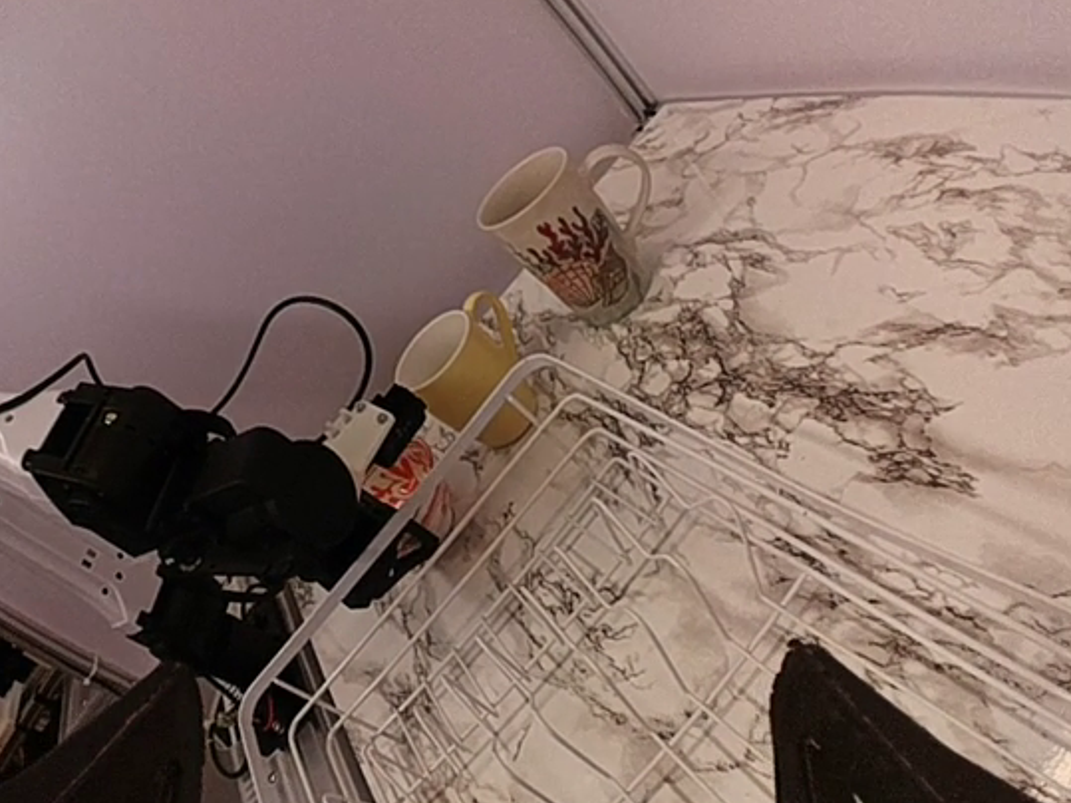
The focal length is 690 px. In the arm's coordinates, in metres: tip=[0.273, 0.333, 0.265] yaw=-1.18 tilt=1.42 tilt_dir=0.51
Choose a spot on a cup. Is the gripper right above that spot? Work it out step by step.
Cup: at (543, 209)
Going straight down, the gripper lands: below the image
Offset right in the image ≈ -0.032 m
Offset up in the image ≈ 0.425 m
Image right, in the arm's axes = (cos(yaw), sin(yaw)) = (cos(-1.18), sin(-1.18)) = (0.381, -0.925)
Image up, in the arm's axes = (-sin(yaw), cos(yaw)) = (0.925, 0.381)
Move = offset right × image right + offset up × image up = -0.032 × (0.381, -0.925) + 0.425 × (0.925, 0.381) = (0.381, 0.192) m
Goal = tip + move = (0.273, 0.333) + (0.381, 0.192) = (0.654, 0.525) m
Distance to move = √(0.381² + 0.192²) = 0.427 m
Lined up (within 0.02 m)? 0.427 ≥ 0.02, so no
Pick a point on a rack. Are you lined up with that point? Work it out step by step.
Rack: at (565, 676)
Going straight down, the gripper lands: below the image
Offset right in the image ≈ -0.141 m
Offset up in the image ≈ 0.149 m
Image right, in the arm's axes = (cos(yaw), sin(yaw)) = (cos(-1.18), sin(-1.18)) = (0.381, -0.925)
Image up, in the arm's axes = (-sin(yaw), cos(yaw)) = (0.925, 0.381)
Move = offset right × image right + offset up × image up = -0.141 × (0.381, -0.925) + 0.149 × (0.925, 0.381) = (0.084, 0.187) m
Goal = tip + move = (0.273, 0.333) + (0.084, 0.187) = (0.357, 0.520) m
Distance to move = √(0.084² + 0.187²) = 0.205 m
Lined up (within 0.02 m)? 0.205 ≥ 0.02, so no
